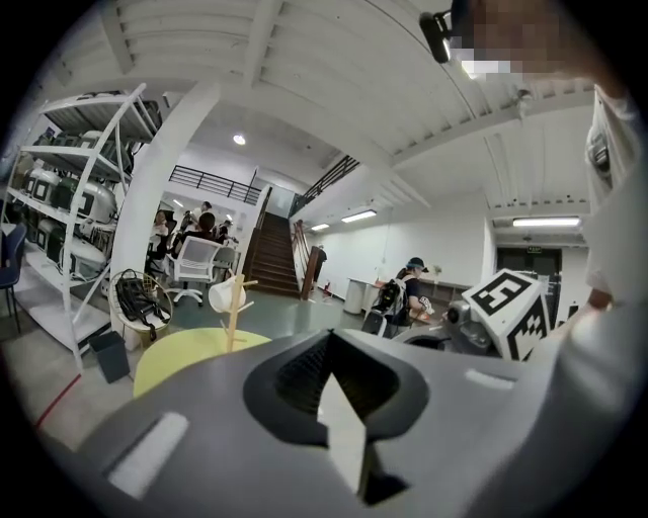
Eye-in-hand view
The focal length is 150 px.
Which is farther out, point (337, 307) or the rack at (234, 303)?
Point (337, 307) lies farther out.
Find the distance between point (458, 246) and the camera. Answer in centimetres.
Point (458, 246) sits about 190 cm away.
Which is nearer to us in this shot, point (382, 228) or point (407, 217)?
Closer: point (407, 217)
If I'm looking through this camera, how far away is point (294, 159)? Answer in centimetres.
Depth: 568 cm.
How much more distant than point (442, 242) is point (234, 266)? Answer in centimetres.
Around 53 cm deeper.
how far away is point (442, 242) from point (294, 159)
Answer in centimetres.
I get 614 cm.
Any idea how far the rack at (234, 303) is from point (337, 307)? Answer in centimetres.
Estimated: 319 cm.
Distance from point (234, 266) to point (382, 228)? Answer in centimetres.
My estimate is 324 cm.
